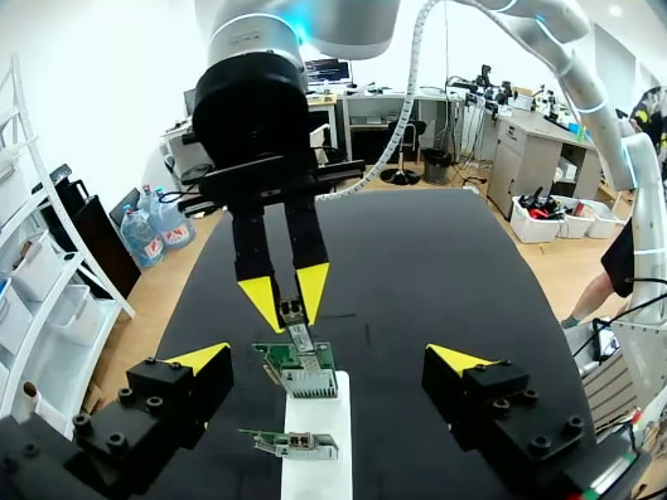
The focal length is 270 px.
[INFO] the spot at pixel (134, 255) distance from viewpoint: 160.5 centimetres
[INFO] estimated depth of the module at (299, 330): 17.9 centimetres
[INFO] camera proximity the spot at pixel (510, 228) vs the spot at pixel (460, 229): the spot at pixel (460, 229)
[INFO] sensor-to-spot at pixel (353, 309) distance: 40.7 centimetres
